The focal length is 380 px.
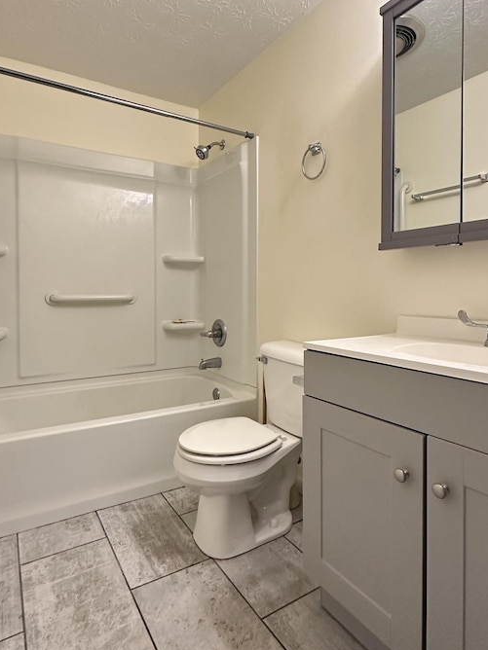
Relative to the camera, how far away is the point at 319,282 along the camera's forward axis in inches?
69.8

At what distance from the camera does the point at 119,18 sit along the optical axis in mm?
1685

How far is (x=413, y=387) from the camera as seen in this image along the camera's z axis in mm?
896

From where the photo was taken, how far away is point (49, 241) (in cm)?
222

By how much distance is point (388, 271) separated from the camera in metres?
1.46

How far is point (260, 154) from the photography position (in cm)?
208

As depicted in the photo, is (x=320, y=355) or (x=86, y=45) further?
(x=86, y=45)

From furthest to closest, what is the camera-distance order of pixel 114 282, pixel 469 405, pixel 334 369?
pixel 114 282 → pixel 334 369 → pixel 469 405

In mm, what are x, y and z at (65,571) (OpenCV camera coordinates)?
(-648, 887, 1418)

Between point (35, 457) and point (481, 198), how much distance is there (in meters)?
1.94

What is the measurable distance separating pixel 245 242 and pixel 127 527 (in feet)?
5.11

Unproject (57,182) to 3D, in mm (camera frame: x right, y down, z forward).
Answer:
(-1133, -872, 2205)

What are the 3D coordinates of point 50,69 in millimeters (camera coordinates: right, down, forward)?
(-1159, -1531, 2116)

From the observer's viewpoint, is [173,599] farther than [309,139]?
No

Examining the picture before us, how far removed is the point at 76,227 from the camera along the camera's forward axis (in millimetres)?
2296

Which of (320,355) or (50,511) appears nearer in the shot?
(320,355)

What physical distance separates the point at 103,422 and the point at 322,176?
1.53 m

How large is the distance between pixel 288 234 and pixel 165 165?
1.18 m

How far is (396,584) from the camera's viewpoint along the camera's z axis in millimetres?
958

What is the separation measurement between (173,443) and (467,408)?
1.49 metres

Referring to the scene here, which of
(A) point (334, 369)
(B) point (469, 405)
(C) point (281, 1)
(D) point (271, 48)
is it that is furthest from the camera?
(D) point (271, 48)

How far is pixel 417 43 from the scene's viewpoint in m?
1.24

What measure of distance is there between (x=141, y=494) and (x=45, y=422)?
30.6 inches
